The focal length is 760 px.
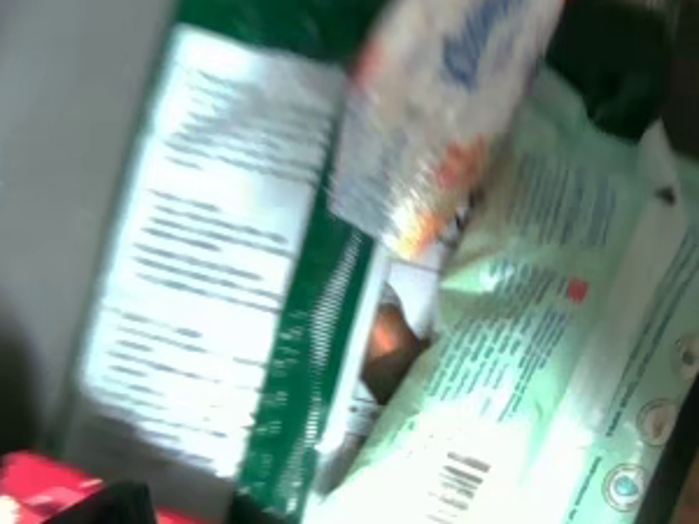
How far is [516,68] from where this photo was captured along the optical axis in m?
0.142

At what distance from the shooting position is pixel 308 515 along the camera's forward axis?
0.203m

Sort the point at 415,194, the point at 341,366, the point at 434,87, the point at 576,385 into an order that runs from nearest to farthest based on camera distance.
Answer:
the point at 434,87
the point at 415,194
the point at 576,385
the point at 341,366

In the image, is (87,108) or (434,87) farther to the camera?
(87,108)

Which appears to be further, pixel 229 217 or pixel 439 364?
pixel 229 217

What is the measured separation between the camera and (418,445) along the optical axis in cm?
18.6

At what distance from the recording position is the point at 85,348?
21.6 cm

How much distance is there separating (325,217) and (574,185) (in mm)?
67

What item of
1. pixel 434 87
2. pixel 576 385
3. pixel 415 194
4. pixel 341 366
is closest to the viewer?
pixel 434 87

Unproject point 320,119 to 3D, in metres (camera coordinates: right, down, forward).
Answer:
(-0.007, -0.039, 0.209)

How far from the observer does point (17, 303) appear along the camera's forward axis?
0.735 feet

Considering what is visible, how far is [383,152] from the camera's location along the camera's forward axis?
6.00 inches

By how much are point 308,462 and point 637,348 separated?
9.1 centimetres

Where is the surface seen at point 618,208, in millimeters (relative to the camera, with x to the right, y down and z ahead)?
(69, -14, 186)

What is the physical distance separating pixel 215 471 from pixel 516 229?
0.102 metres

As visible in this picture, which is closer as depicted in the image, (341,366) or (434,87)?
(434,87)

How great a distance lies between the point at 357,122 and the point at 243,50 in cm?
7.5

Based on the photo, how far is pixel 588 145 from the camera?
0.636 ft

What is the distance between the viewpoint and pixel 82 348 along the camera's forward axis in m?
0.216

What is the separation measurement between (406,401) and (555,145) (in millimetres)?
77

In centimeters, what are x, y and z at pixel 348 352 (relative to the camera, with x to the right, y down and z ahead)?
(0.0, 2.4, 20.6)

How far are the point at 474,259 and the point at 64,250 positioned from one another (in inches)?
4.45

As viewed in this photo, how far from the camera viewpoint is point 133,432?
0.212 metres
